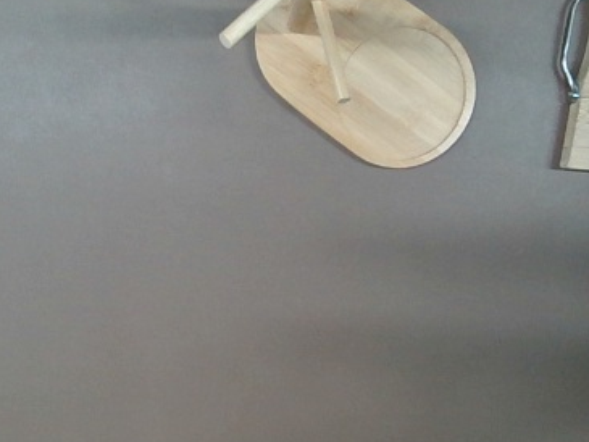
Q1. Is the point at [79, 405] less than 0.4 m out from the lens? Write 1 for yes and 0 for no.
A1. 0

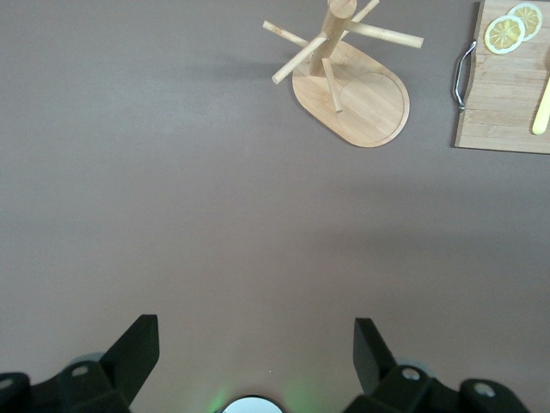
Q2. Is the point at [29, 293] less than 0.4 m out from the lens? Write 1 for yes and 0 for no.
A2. 0

